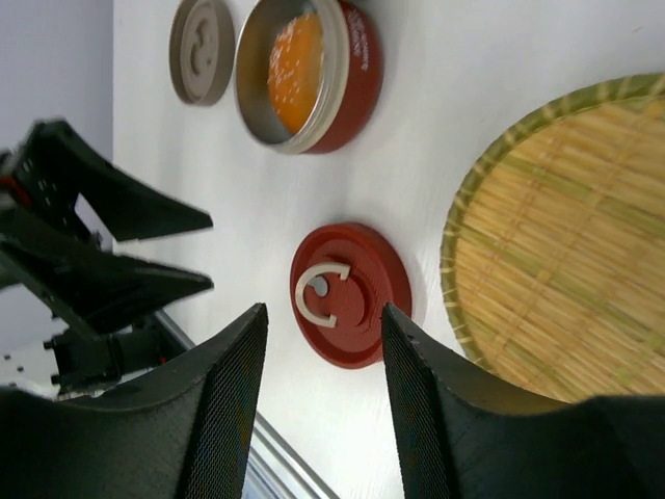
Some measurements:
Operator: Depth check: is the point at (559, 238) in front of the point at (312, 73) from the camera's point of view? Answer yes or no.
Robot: Yes.
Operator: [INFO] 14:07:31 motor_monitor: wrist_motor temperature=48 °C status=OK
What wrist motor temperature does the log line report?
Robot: 48 °C
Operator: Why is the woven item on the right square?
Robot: It isn't square; its edge is rounded
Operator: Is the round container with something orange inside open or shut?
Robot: Open
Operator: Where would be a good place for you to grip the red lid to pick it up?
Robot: By its curved handle
